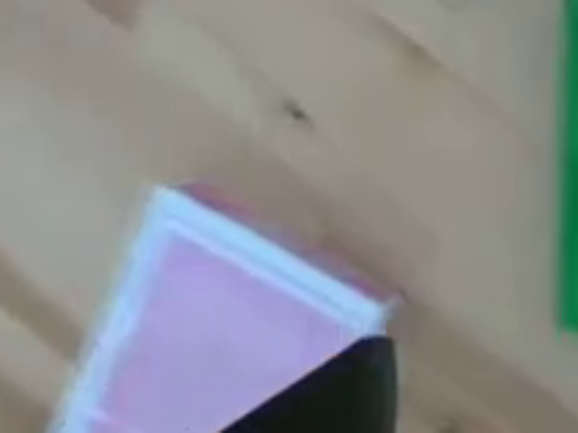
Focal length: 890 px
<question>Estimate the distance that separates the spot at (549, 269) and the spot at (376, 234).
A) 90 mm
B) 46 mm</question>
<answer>B</answer>
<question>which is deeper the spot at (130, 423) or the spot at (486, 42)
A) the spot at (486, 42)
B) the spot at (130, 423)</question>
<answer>B</answer>
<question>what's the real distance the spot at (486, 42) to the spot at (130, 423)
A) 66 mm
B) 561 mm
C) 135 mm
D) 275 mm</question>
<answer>C</answer>
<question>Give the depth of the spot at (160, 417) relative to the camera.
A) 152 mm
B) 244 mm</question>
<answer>B</answer>
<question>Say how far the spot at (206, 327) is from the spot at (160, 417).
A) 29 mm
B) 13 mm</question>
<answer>A</answer>
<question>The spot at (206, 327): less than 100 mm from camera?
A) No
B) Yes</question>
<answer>A</answer>
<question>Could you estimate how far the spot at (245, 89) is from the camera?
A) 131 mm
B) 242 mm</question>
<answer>B</answer>
